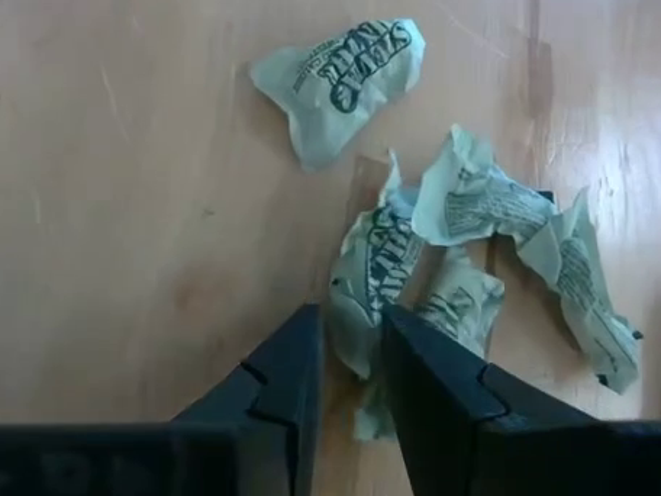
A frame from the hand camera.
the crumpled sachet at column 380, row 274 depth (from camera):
0.11 m.
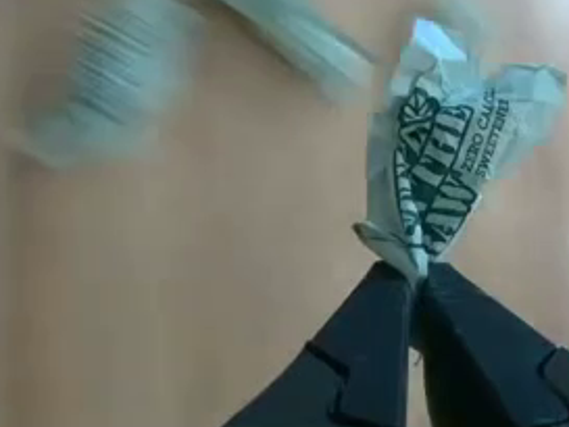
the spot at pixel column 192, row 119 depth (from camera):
0.18 m.
